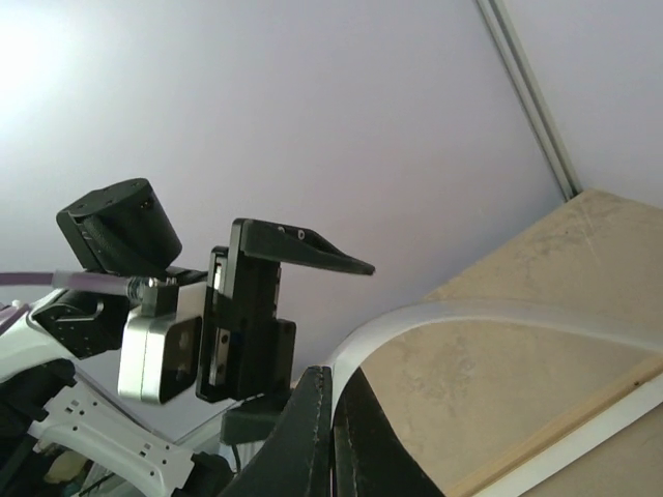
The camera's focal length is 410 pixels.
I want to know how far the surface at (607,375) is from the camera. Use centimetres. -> It's about 46.7 cm away.
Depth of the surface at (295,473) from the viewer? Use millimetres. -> The camera is 51 mm from the surface at (295,473).
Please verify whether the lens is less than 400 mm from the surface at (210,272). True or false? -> True
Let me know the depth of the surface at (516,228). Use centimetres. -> Looks like 82.2 cm.
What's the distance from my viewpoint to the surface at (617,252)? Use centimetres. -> I'd say 59.8 cm.
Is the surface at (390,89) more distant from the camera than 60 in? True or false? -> False
